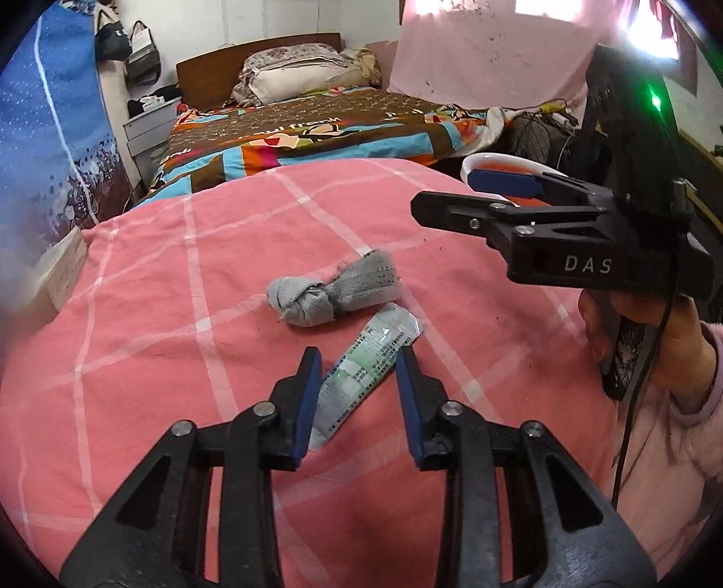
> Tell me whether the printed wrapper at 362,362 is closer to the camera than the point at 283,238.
yes
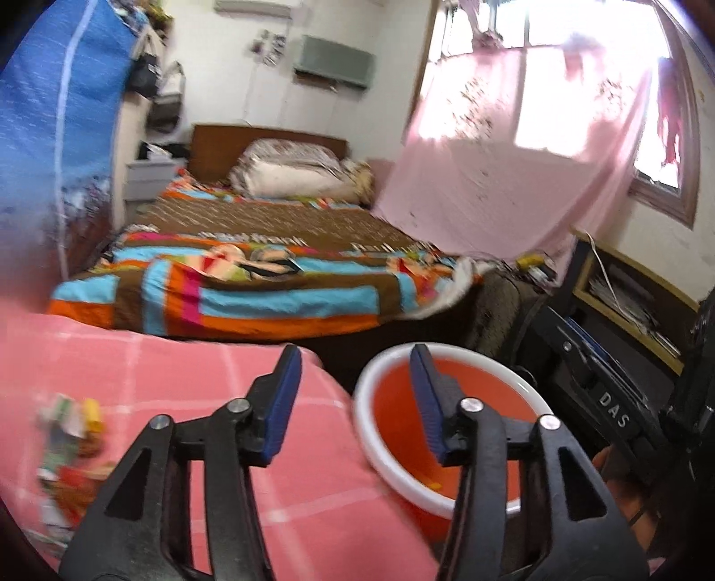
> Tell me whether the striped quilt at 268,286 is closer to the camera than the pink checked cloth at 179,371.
no
